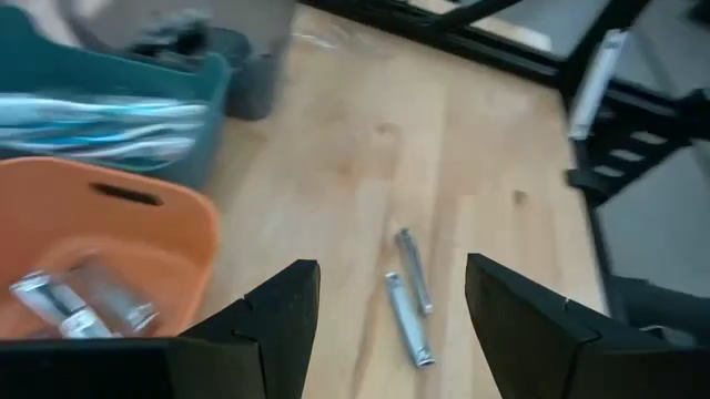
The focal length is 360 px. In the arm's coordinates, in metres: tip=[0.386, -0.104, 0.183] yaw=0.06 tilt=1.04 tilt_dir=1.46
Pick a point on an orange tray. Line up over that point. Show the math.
Orange tray: pixel (168, 223)
Going straight down, the gripper lands at: (302, 389)
Error right in the image ≈ -0.112 m
Error up in the image ≈ 0.096 m
Image right, in the arm's axes = (cos(yaw), sin(yaw)) = (cos(0.06), sin(0.06)) = (0.998, 0.060)
Image up, in the arm's axes = (-sin(yaw), cos(yaw)) = (-0.060, 0.998)
Move = error right × image right + error up × image up = -0.112 × (0.998, 0.060) + 0.096 × (-0.060, 0.998) = (-0.118, 0.089) m
Goal = tip + move = (0.386, -0.104) + (-0.118, 0.089) = (0.268, -0.015) m
Distance to move = √((-0.118)² + 0.089²) = 0.148 m
Lined up to begin with (within 0.02 m)? 0.148 ≥ 0.02, so no
